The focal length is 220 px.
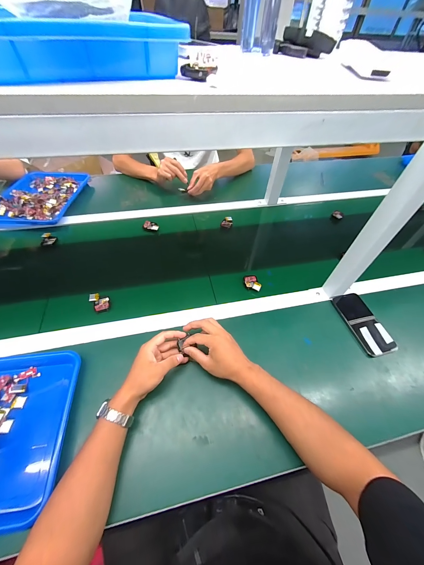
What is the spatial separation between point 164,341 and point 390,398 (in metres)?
0.464

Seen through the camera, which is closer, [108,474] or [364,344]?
[108,474]

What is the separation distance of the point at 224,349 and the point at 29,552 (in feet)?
1.120

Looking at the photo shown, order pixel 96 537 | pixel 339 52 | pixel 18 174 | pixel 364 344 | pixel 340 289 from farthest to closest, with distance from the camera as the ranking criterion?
1. pixel 18 174
2. pixel 340 289
3. pixel 364 344
4. pixel 339 52
5. pixel 96 537

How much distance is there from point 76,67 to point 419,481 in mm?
1533

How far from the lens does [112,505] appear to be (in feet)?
1.081

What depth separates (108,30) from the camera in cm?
22.0

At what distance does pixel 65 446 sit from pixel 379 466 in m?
0.493

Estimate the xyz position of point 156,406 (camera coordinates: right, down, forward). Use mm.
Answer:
(-102, 229, 414)

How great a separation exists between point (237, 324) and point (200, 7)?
0.850 metres

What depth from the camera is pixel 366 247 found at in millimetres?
455

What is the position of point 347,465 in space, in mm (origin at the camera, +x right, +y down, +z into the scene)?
(192, 260, 317)

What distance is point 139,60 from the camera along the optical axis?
24.3 centimetres

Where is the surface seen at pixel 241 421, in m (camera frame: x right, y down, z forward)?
(0.054, 0.254, 0.410)

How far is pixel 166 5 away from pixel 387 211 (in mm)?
760

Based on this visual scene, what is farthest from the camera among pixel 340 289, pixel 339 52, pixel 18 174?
pixel 18 174

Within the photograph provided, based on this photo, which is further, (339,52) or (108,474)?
(339,52)

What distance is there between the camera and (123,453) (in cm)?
36.8

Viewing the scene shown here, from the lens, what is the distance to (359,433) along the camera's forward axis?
42.2cm

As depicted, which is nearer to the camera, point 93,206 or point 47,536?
point 47,536

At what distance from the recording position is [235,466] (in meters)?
0.371

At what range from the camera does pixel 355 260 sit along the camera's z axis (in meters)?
0.487

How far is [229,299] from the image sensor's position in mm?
577
